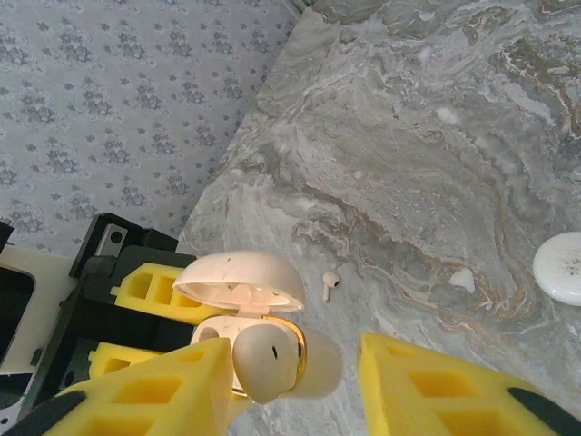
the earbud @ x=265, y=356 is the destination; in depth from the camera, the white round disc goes closer
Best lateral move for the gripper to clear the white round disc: left.
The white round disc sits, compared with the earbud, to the right in the photo.
